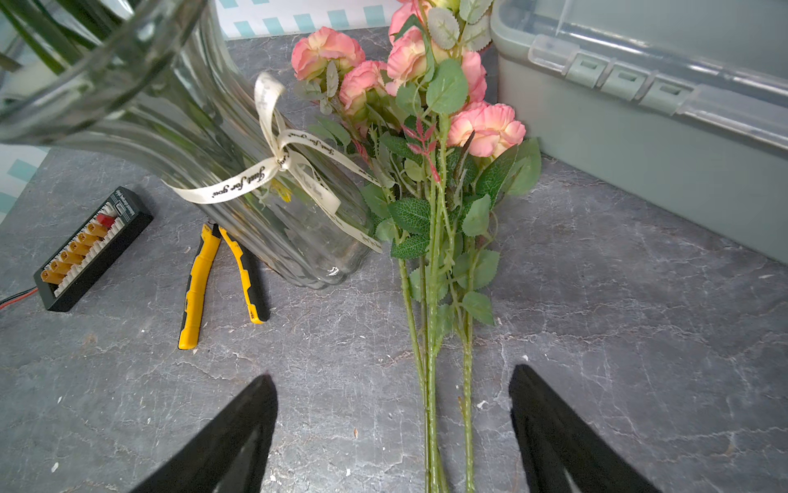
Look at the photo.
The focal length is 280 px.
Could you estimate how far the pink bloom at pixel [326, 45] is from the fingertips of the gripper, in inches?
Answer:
It's 11.8 inches.
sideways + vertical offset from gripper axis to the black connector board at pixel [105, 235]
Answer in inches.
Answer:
You'd move 14.1 inches left and 2.5 inches down.
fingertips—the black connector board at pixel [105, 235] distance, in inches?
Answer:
About 17.3 inches straight-line.
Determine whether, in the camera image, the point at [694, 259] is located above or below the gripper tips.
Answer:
The point at [694, 259] appears above the gripper tips in the camera image.
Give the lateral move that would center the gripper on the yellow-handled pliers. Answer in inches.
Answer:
Should be 7.8 inches left.
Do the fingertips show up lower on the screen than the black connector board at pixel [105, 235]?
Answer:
Yes.
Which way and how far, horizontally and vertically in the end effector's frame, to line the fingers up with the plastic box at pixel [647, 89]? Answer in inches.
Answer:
Move 5.4 inches right and 3.5 inches up.
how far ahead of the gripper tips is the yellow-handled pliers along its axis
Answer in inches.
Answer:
Roughly 8.4 inches.
